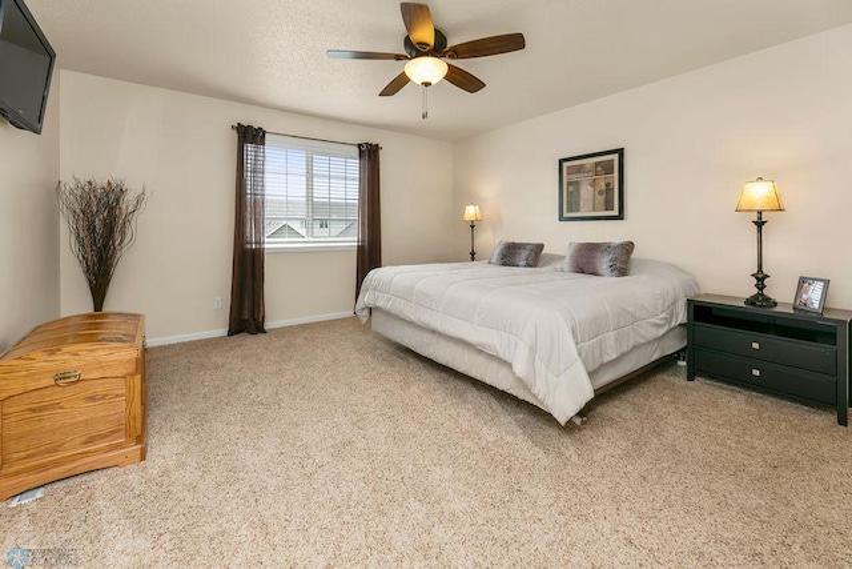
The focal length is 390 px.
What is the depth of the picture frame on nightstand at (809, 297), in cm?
243.9
